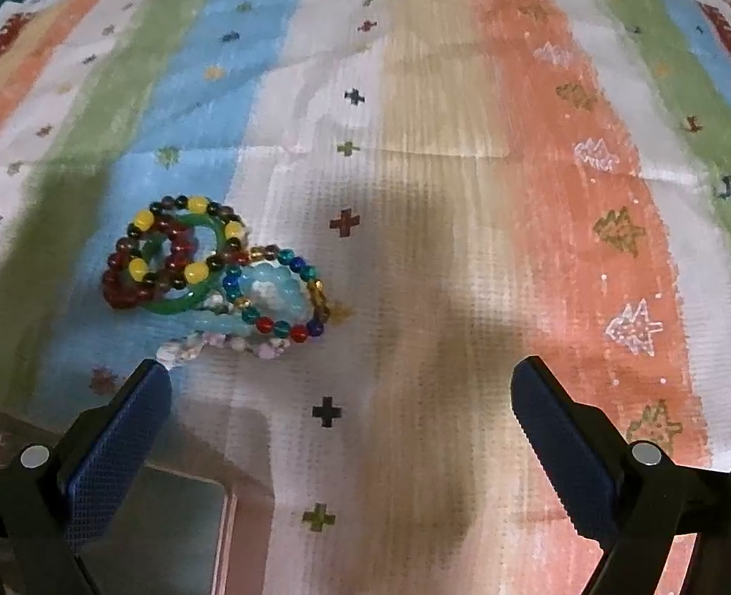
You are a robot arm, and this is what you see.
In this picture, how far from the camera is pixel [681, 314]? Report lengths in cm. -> 23.1 cm
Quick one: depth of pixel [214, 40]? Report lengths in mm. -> 363 mm
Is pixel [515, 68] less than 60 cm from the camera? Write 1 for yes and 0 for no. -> 1
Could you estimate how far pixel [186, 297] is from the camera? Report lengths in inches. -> 9.7 in
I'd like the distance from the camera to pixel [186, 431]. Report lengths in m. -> 0.218 m
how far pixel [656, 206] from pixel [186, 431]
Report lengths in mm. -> 346 mm
